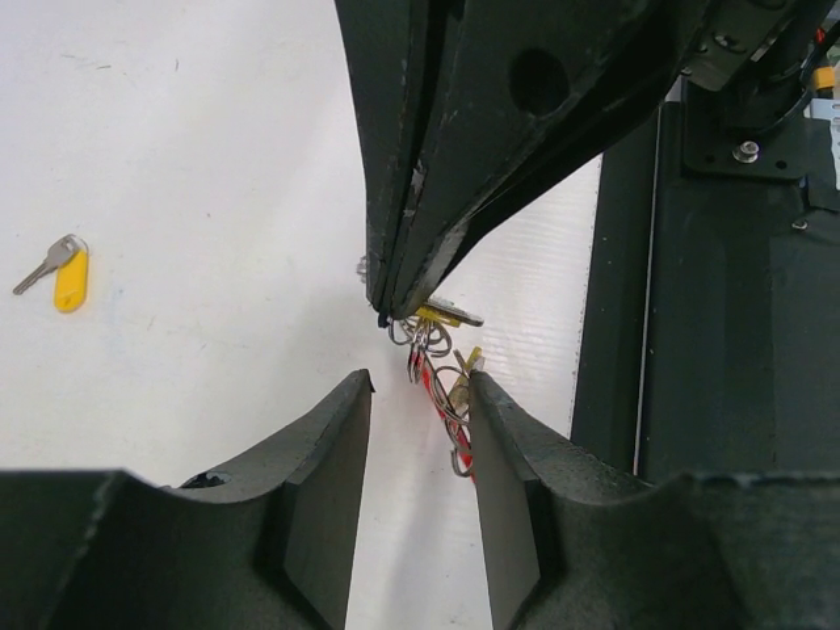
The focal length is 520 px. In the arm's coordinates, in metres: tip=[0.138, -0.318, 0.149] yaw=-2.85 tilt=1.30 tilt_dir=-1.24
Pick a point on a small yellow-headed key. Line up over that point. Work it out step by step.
Small yellow-headed key: at (71, 278)
Spot straight below the gripper: (453, 458)
Error right in the picture ≈ -0.259 m
Error up in the picture ≈ 0.124 m
Picture right, in the arm's axes = (cos(yaw), sin(yaw)) = (cos(-2.85), sin(-2.85)) = (-0.958, -0.287)
Picture up, in the arm's axes = (-sin(yaw), cos(yaw)) = (0.287, -0.958)
Move = error right × picture right + error up × picture up = -0.259 × (-0.958, -0.287) + 0.124 × (0.287, -0.958) = (0.284, -0.044) m
New position = tip + move = (0.138, -0.318) + (0.284, -0.044) = (0.422, -0.362) m
Length of the move = √(0.284² + (-0.044)²) = 0.287 m
Already lined up (within 0.02 m)? 0.287 ≥ 0.02, so no
